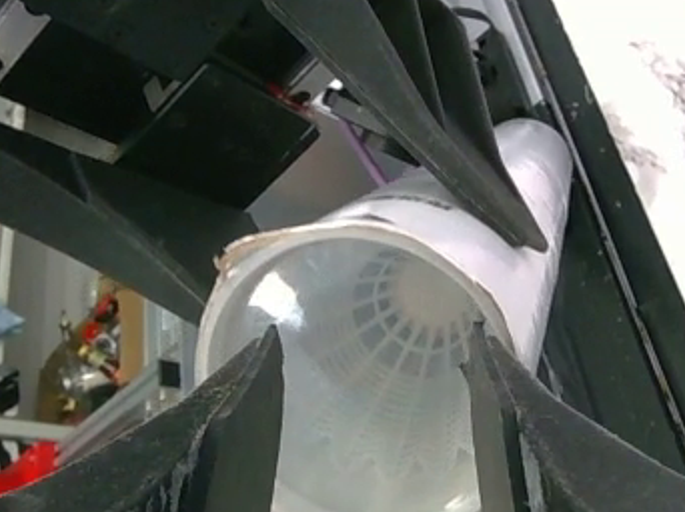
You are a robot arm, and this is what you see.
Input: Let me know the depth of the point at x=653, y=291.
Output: The depth is 45.9 cm.
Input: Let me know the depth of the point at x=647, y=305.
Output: The depth is 46.0 cm.
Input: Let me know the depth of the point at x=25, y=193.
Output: The depth is 19.4 cm.
